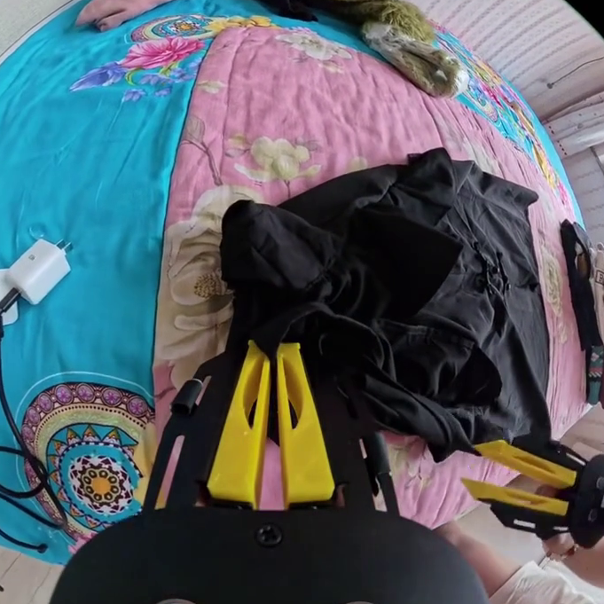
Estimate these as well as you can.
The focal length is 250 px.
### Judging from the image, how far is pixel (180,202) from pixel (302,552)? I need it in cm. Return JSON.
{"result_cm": 22.5}

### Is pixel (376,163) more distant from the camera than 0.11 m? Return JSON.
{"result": true}

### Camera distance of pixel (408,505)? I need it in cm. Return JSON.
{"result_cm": 20.1}

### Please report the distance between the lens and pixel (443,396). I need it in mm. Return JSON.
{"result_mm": 217}

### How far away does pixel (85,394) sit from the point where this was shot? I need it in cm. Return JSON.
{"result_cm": 13.1}

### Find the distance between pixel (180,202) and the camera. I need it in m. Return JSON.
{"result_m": 0.184}

